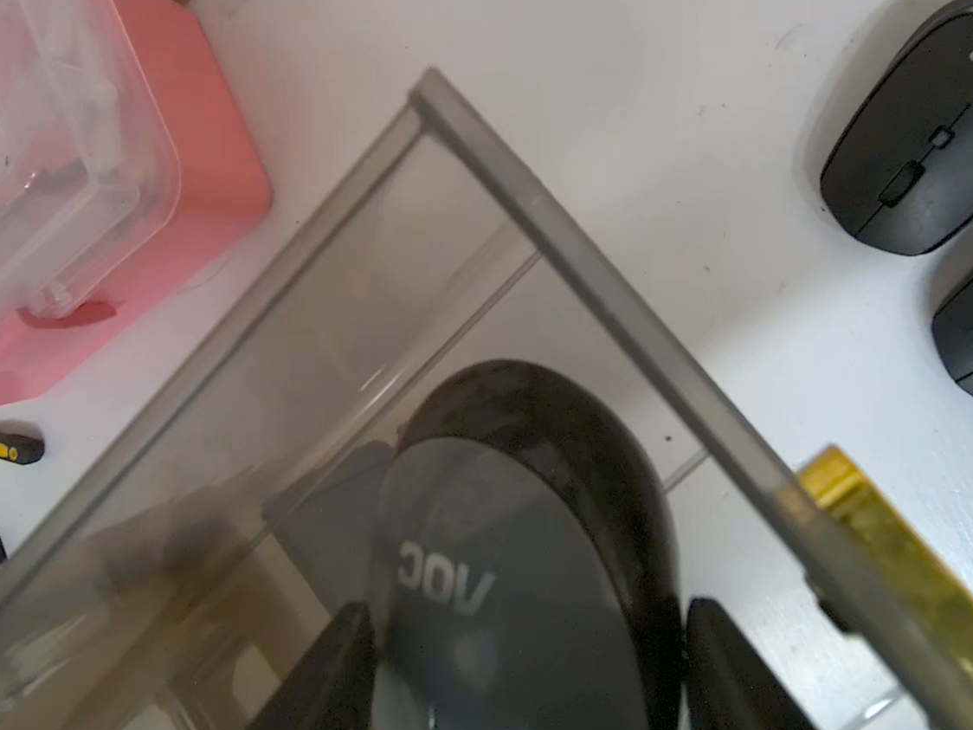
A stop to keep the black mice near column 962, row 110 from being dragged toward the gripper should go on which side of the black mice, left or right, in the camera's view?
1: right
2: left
2

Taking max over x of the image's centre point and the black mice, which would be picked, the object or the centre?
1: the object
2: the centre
1

